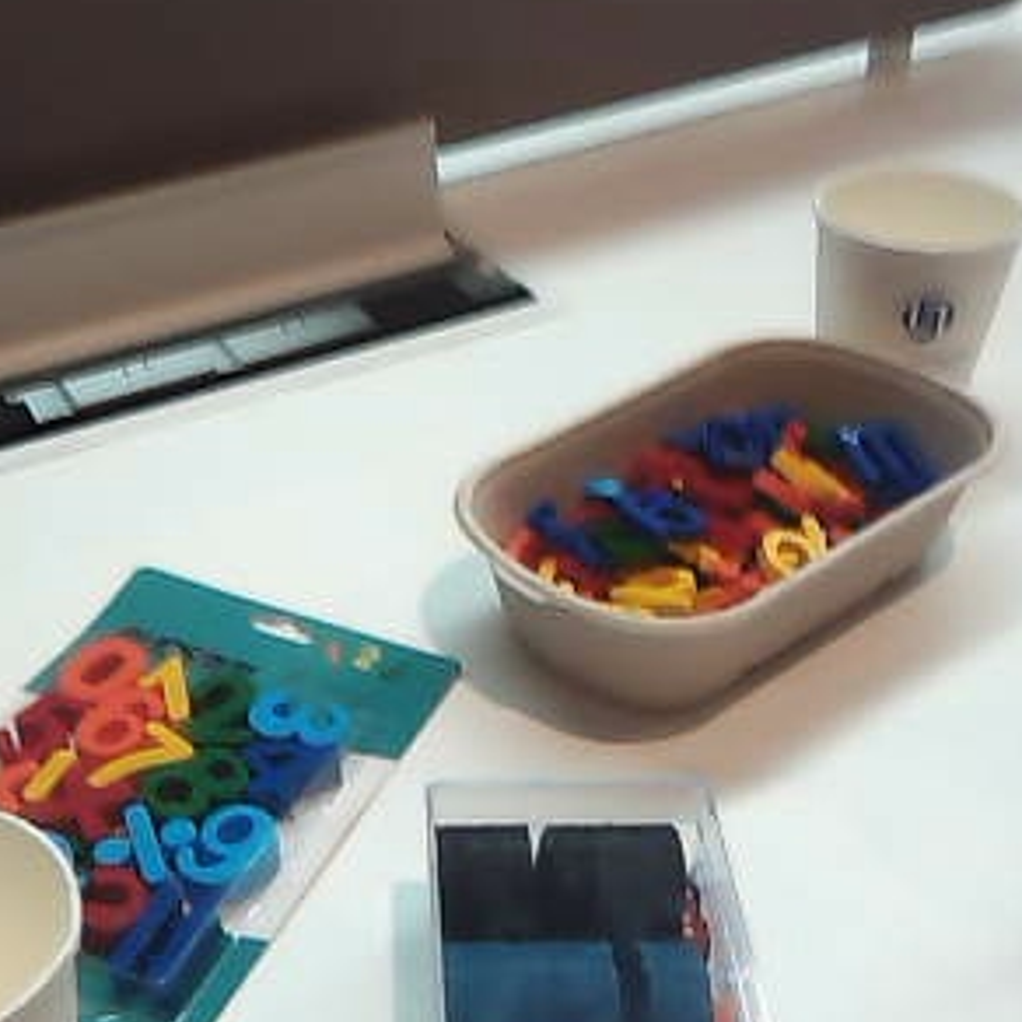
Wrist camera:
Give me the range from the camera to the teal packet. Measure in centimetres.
48.9
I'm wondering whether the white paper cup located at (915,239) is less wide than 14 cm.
Yes.
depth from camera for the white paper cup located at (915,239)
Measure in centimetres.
61.1
